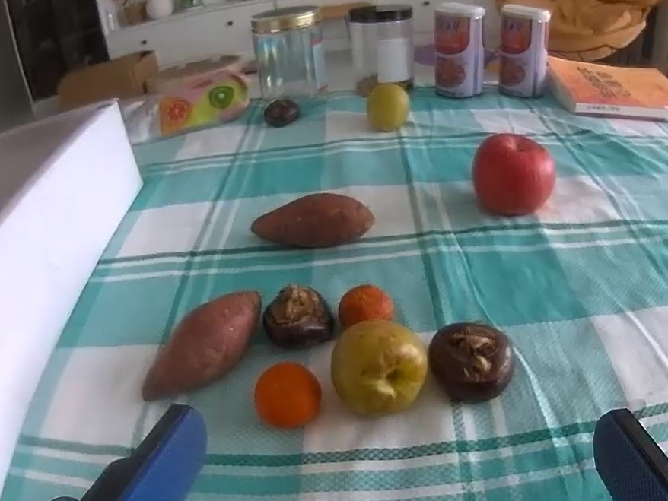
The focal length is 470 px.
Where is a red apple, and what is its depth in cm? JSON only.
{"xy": [515, 169], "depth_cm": 33.5}
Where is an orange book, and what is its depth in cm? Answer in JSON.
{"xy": [591, 90], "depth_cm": 54.2}
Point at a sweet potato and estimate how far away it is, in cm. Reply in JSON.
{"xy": [206, 344], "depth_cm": 24.0}
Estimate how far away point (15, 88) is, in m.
2.580
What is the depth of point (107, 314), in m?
0.298
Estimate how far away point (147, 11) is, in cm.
230.8
